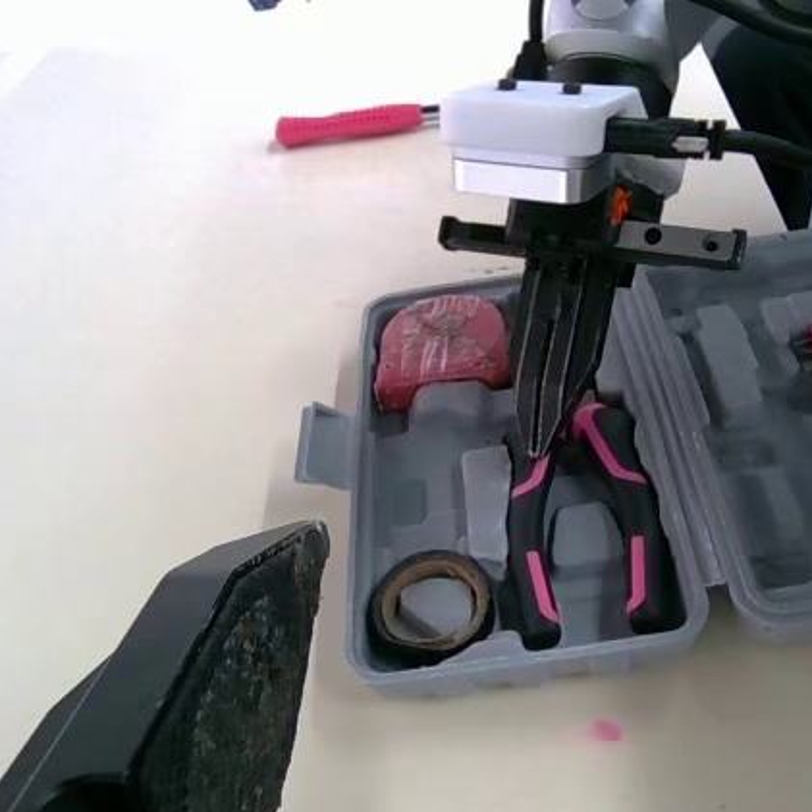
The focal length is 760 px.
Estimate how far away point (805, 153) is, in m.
0.235
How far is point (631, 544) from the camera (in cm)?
25.7
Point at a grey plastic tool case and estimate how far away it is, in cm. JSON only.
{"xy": [751, 463], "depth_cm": 28.7}
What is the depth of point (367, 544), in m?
0.271
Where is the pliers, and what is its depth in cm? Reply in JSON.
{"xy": [600, 429], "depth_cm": 28.6}
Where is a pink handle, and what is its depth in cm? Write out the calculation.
Location: (382, 120)
Endpoints: (276, 134), (421, 116)
Apparent size = √((421 − 276)² + (134 − 116)²) = 146 px
Physical size ≈ 10.0 cm
Depth = focal length × physical size ÷ apparent size = 760 × 10.0 ÷ 146 = 52.1 cm
